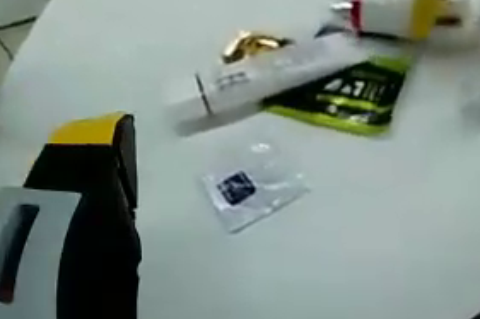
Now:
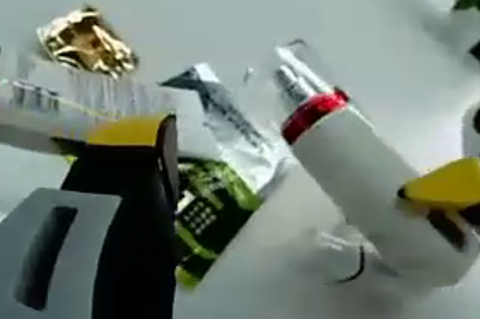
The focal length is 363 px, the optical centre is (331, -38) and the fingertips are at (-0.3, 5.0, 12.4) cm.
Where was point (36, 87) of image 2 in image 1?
[230, 77]
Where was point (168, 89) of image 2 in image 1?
[315, 37]
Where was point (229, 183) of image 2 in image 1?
[383, 64]
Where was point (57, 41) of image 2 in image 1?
[233, 57]
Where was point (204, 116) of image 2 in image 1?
[347, 42]
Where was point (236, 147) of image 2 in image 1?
[377, 45]
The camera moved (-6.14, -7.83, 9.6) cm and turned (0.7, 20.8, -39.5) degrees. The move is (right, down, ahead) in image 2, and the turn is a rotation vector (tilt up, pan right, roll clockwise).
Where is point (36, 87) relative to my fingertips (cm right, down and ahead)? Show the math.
In image 1: (230, 77)
Lens distortion: too large to triangulate
Estimated depth ≈ 13.6 cm
Right of the camera ≈ -15.7 cm
Down from the camera ≈ 6.7 cm
Offset = (right, down, depth) - fingertips = (-15.7, 6.7, 13.6) - (-0.3, 5.0, 12.4) = (-15.4, 1.7, 1.2) cm
Between the fingers? no
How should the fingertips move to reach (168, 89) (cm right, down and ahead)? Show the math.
In image 1: (315, 37)
Lens distortion: too large to triangulate
Estimated depth ≈ 22.6 cm
Right of the camera ≈ -11.5 cm
Down from the camera ≈ 9.0 cm
Offset = (right, down, depth) - fingertips = (-11.5, 9.0, 22.6) - (-0.3, 5.0, 12.4) = (-11.2, 4.0, 10.2) cm
Between the fingers? no
